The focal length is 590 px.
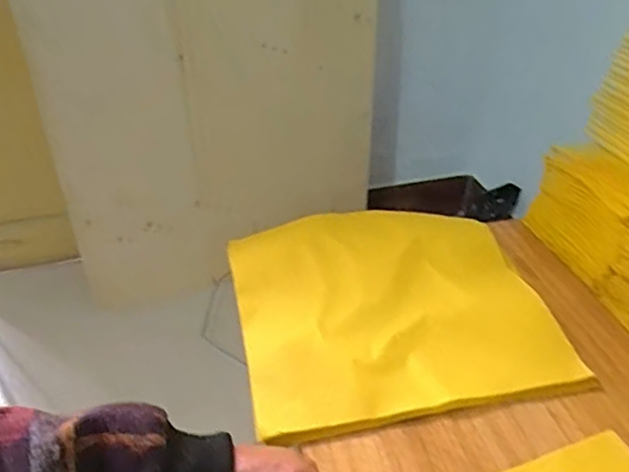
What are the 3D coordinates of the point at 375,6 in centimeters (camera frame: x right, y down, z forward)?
(11.6, -43.7, 111.8)

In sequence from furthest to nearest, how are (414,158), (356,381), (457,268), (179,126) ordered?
(414,158), (179,126), (457,268), (356,381)

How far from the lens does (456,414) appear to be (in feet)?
1.631

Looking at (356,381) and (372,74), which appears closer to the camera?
(356,381)

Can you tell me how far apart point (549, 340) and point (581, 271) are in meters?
0.128

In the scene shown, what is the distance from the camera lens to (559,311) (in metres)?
0.596

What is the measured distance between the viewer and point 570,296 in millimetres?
622

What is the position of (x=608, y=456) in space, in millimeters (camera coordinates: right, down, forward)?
(228, 171, 455)

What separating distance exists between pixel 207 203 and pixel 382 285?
621 mm

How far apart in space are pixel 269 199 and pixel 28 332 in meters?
0.548

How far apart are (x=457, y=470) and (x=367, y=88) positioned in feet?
2.705

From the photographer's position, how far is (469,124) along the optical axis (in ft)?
4.741

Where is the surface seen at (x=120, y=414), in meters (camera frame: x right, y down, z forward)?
(-0.117, 0.107, 0.352)

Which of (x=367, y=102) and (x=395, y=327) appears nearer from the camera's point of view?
(x=395, y=327)

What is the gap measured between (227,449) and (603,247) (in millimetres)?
436

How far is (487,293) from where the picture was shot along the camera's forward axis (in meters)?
0.604

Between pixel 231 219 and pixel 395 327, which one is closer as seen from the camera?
pixel 395 327

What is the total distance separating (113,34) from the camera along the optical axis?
96.7cm

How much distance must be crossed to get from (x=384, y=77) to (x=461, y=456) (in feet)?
3.036

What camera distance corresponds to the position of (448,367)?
526 mm

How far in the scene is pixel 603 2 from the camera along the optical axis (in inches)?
53.16

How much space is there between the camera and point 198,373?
1.167 metres

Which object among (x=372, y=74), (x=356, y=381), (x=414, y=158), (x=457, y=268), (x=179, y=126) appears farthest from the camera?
(x=414, y=158)
